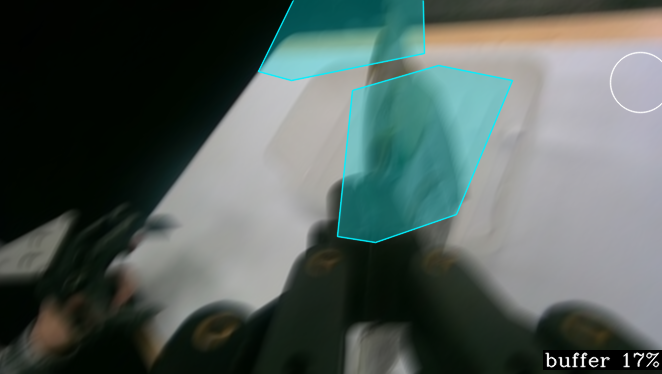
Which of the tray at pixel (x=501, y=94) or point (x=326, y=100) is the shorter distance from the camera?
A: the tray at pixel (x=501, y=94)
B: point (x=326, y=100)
A
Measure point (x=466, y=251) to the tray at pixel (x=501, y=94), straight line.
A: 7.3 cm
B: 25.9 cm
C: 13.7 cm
C
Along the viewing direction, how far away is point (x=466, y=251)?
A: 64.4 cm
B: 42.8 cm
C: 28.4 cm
C
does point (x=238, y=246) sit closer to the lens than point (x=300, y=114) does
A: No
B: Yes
A
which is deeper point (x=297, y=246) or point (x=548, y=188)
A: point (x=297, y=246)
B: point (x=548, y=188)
A
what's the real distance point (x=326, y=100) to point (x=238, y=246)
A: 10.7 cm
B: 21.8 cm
B
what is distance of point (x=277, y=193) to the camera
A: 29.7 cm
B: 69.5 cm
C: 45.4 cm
C
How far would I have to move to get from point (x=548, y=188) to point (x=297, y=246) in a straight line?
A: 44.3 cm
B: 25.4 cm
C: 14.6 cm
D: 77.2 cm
B
